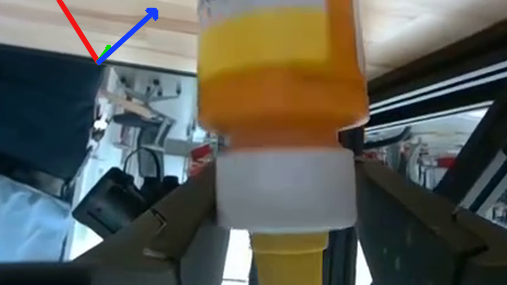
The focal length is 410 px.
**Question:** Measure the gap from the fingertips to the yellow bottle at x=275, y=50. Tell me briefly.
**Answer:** The fingertips are 4.1 centimetres from the yellow bottle at x=275, y=50.

